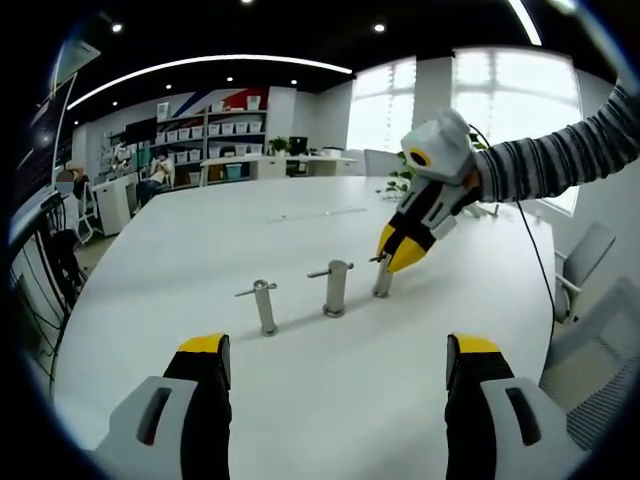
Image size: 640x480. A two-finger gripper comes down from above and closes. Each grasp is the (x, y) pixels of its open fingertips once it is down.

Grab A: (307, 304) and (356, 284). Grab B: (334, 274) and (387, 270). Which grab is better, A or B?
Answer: A

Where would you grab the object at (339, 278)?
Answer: [[296, 292], [360, 286]]

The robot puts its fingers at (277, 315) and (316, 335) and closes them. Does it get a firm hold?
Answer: No

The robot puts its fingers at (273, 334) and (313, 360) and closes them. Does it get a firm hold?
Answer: No

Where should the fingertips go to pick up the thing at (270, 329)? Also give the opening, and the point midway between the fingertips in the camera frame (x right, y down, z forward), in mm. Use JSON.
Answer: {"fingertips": [[247, 300], [276, 321]], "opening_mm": 43, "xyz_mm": [-69, 62, 188]}

